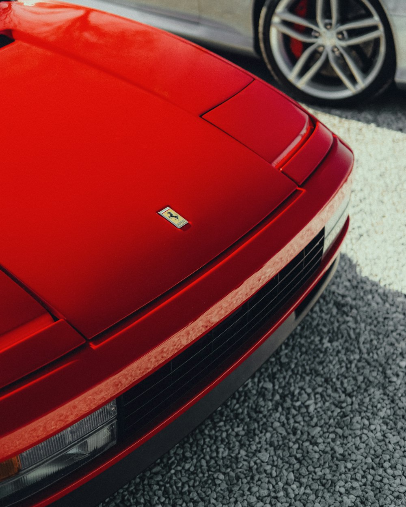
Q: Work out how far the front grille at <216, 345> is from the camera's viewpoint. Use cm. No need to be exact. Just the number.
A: 250
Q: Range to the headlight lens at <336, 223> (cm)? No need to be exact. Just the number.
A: 284
